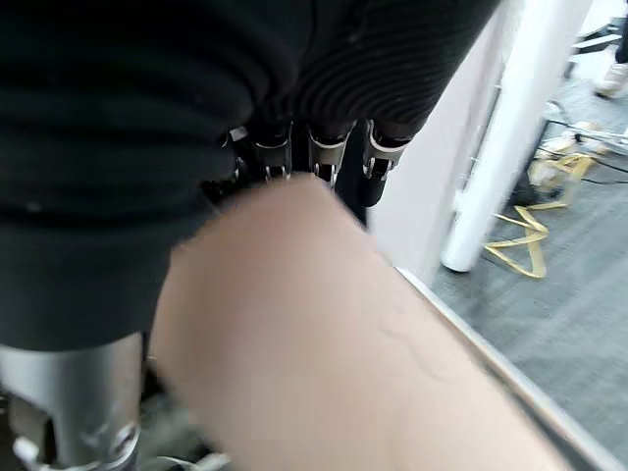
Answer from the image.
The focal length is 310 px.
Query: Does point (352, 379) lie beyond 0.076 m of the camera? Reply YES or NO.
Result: YES
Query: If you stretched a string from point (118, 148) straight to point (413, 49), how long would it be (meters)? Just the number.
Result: 0.059
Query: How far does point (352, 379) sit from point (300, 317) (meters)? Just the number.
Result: 0.028
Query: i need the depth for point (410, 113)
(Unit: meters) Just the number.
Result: 0.086
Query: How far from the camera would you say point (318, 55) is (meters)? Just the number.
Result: 0.063
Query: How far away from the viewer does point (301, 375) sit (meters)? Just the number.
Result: 0.106
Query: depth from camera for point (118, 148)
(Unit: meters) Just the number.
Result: 0.046
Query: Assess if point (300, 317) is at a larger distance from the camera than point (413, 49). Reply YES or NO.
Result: YES
